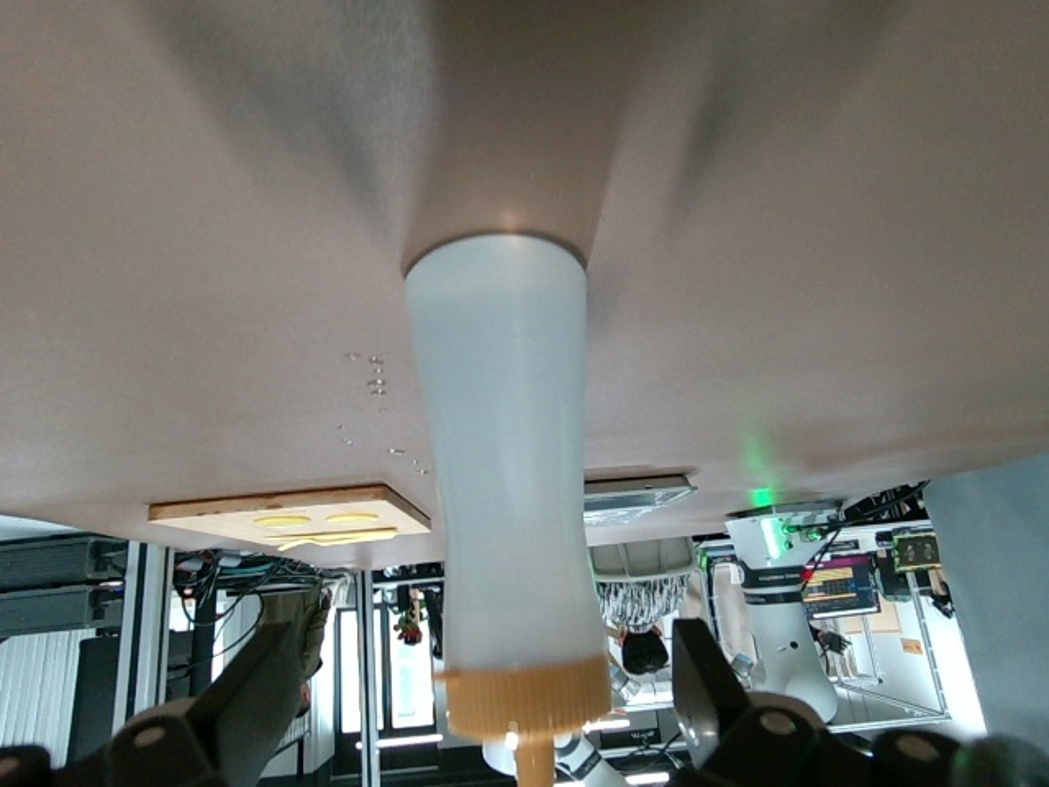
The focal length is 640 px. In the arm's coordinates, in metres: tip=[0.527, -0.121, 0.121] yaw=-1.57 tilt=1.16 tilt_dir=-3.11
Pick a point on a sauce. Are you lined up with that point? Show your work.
Sauce: at (500, 491)
Going straight down, the gripper lands at: (464, 205)
Error right in the image ≈ 0.005 m
Error up in the image ≈ -0.026 m
Image right, in the arm's axes = (cos(yaw), sin(yaw)) = (cos(-1.57), sin(-1.57)) = (0.001, -1.000)
Image up, in the arm's axes = (-sin(yaw), cos(yaw)) = (1.000, 0.001)
Move = error right · image right + error up · image up = 0.005 · (0.001, -1.000) + (-0.026) · (1.000, 0.001) = (-0.026, -0.005) m
Goal = tip + move = (0.527, -0.121) + (-0.026, -0.005) = (0.501, -0.126) m
Length of the move = √((-0.026)² + (-0.005)²) = 0.026 m
Lined up (within 0.02 m)? 0.026 ≥ 0.02, so no
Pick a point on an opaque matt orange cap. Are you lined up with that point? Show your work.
Opaque matt orange cap: at (510, 700)
Going straight down, the gripper lands at: (464, 205)
Error right in the image ≈ 0.004 m
Error up in the image ≈ -0.025 m
Image right, in the arm's axes = (cos(yaw), sin(yaw)) = (cos(-1.57), sin(-1.57)) = (0.001, -1.000)
Image up, in the arm's axes = (-sin(yaw), cos(yaw)) = (1.000, 0.001)
Move = error right · image right + error up · image up = 0.004 · (0.001, -1.000) + (-0.025) · (1.000, 0.001) = (-0.025, -0.004) m
Goal = tip + move = (0.527, -0.121) + (-0.025, -0.004) = (0.502, -0.125) m
Length of the move = √((-0.025)² + (-0.004)²) = 0.025 m
Lined up (within 0.02 m)? 0.025 ≥ 0.02, so no
